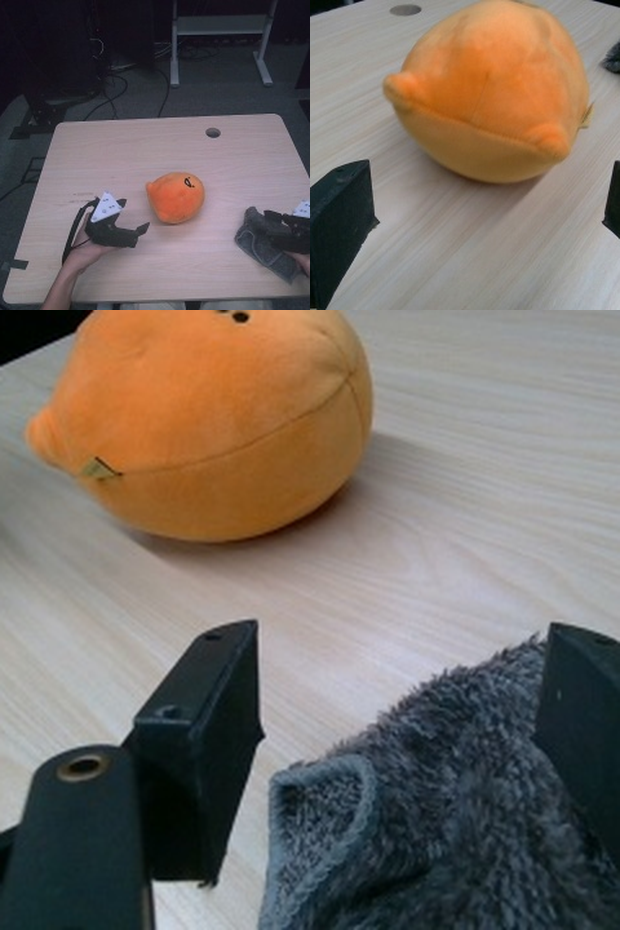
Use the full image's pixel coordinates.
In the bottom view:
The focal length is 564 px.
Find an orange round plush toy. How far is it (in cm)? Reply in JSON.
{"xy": [210, 420], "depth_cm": 21.2}
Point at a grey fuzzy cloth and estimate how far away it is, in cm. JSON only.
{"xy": [445, 825], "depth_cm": 13.3}
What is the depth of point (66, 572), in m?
0.282
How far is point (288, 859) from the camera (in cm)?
15.6
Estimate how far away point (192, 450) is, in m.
0.215
